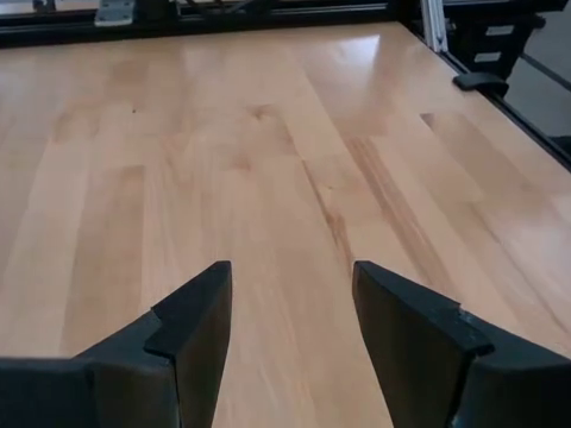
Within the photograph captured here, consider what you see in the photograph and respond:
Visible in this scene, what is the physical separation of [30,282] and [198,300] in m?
0.230

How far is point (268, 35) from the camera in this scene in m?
0.544

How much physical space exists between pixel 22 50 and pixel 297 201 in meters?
0.449

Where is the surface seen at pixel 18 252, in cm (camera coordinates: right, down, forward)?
(-19.3, 2.8, 26.4)

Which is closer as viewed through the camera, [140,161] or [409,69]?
[140,161]

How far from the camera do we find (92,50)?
491 millimetres

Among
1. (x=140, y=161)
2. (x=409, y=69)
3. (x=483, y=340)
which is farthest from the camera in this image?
(x=409, y=69)

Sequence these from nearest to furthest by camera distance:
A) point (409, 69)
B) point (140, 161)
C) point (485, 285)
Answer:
point (485, 285) < point (140, 161) < point (409, 69)

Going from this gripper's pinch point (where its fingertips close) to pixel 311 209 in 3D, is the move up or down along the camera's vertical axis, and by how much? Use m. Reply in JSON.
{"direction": "up", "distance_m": 0.023}

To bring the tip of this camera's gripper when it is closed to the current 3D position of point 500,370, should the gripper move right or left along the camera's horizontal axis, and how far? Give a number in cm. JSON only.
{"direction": "right", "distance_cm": 2.7}

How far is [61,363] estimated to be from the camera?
3.4 centimetres

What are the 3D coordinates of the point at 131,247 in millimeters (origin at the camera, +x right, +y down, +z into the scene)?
(-112, 25, 273)

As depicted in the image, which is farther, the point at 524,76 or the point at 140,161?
the point at 524,76

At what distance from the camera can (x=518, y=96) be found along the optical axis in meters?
2.124

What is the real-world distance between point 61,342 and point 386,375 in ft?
0.686

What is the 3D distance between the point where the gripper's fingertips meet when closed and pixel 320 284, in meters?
0.155

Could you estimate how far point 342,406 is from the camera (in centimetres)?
20.8

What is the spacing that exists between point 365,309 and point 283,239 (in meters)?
0.189

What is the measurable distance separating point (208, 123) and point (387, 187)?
0.186 meters

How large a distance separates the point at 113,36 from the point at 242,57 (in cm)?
18.5

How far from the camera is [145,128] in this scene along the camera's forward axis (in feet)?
1.234

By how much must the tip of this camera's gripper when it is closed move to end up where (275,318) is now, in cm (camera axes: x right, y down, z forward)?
(-0.9, 4.5, 13.2)

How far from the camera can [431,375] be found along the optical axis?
70 millimetres

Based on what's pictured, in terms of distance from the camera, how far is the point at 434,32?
52.9 centimetres

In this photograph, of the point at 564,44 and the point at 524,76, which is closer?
the point at 524,76

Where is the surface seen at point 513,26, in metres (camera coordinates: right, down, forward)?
(0.360, -0.298, 0.636)

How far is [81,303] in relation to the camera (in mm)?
239
